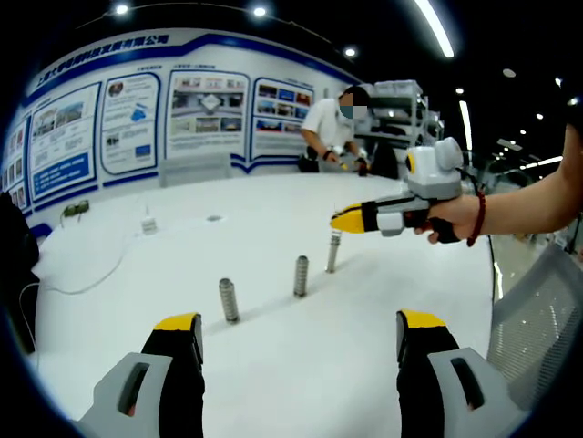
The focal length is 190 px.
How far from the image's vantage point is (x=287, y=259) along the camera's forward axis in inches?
12.70

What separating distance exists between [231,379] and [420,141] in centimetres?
323.0

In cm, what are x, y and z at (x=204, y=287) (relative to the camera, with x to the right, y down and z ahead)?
(-12.6, 8.8, 23.5)

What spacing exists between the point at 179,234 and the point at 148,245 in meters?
0.08

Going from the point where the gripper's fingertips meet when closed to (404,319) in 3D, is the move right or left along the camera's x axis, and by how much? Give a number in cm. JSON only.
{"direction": "right", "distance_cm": 5.7}

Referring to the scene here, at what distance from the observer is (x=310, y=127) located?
1.36 metres

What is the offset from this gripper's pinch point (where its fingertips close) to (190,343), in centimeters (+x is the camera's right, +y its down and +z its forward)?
(-5.2, -0.4, -4.9)

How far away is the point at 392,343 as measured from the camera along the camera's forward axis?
0.538 feet

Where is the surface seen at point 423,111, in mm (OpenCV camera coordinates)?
(1884, -1657, 2043)

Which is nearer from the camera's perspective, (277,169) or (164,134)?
(164,134)

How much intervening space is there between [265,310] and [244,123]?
228.9 centimetres

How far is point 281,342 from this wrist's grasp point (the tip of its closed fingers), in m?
0.09

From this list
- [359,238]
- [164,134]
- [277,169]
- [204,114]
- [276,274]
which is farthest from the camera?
[277,169]

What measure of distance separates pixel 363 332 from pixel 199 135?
7.232 ft

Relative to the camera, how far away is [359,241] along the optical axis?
39.8 centimetres

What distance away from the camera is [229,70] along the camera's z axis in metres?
1.60

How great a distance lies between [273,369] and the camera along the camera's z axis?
14.1 centimetres

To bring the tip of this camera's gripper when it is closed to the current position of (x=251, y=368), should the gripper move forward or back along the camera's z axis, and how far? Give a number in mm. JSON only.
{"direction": "forward", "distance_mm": 23}

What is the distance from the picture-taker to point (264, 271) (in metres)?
0.29

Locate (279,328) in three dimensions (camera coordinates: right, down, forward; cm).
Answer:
(-1.8, 11.4, 18.9)

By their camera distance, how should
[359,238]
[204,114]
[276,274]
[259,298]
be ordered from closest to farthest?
1. [259,298]
2. [276,274]
3. [359,238]
4. [204,114]

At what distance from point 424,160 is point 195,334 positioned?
10.29 inches

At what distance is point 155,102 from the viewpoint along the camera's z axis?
1.28 metres

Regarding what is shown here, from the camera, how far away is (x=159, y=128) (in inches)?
56.52

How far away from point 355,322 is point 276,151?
2.50 metres

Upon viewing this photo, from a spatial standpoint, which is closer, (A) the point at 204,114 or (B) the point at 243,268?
(B) the point at 243,268

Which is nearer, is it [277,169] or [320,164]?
[320,164]
